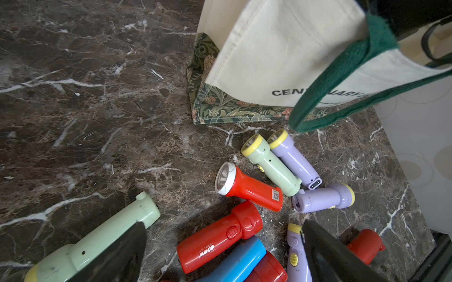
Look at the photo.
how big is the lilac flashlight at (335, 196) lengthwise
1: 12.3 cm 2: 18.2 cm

1

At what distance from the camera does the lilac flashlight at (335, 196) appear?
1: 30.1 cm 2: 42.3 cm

1

